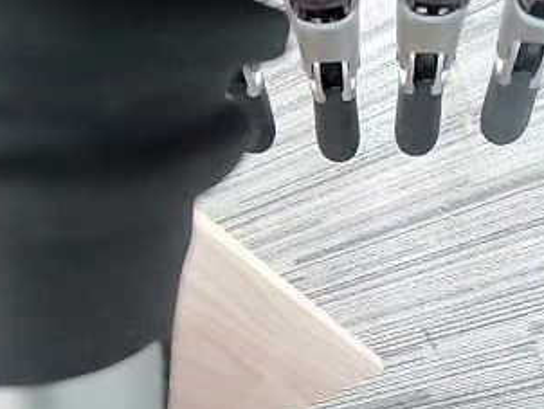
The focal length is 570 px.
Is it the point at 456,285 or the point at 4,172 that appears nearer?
the point at 4,172

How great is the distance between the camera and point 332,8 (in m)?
0.145

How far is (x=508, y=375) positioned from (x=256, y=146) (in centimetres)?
49.3

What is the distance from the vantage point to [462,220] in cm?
71.9

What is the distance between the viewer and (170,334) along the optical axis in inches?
2.85

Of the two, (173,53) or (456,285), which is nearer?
(173,53)

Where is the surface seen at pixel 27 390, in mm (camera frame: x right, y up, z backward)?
(-27, -21, -62)

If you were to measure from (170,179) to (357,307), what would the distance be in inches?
26.97

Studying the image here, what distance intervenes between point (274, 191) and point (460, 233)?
329 millimetres

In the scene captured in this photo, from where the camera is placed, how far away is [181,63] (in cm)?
5.7

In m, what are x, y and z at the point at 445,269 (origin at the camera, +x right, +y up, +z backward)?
(0.215, -0.079, -0.689)

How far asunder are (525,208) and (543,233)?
0.139ft

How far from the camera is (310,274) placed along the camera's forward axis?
2.602 feet

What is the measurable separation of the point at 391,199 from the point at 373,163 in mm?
79

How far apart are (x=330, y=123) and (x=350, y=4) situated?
0.166 feet

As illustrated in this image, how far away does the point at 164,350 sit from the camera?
0.238 ft

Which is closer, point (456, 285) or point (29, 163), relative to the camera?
point (29, 163)

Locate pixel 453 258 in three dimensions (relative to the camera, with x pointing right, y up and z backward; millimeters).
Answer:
(224, -66, -693)

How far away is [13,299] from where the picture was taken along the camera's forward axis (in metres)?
0.058

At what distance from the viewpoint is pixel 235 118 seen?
0.066 meters

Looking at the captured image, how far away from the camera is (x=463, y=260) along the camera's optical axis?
2.244 ft
